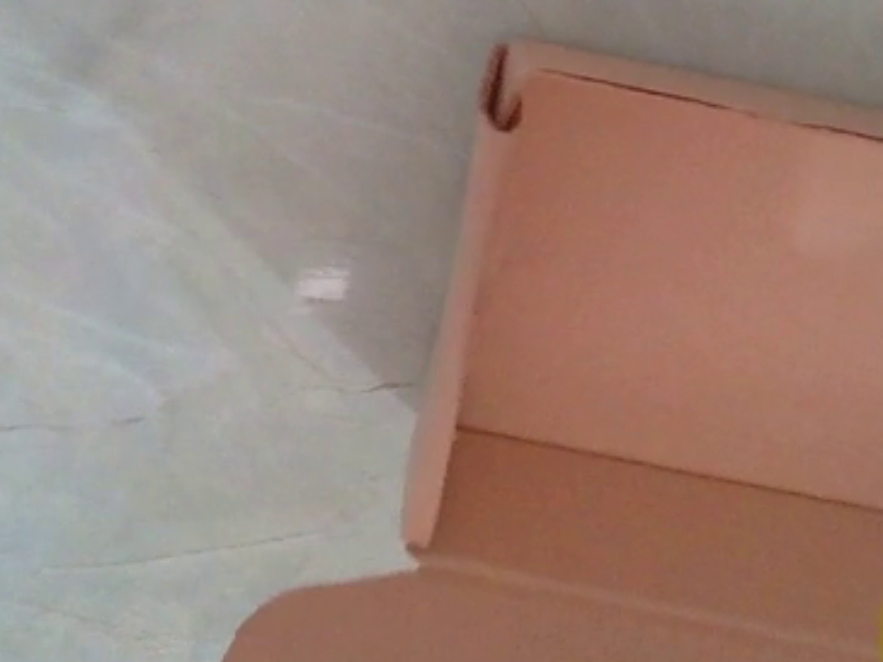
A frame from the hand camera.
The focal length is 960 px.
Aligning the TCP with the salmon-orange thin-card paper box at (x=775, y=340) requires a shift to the right.
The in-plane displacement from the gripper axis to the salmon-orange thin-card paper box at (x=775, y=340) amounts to 86 mm to the right and 43 mm down.
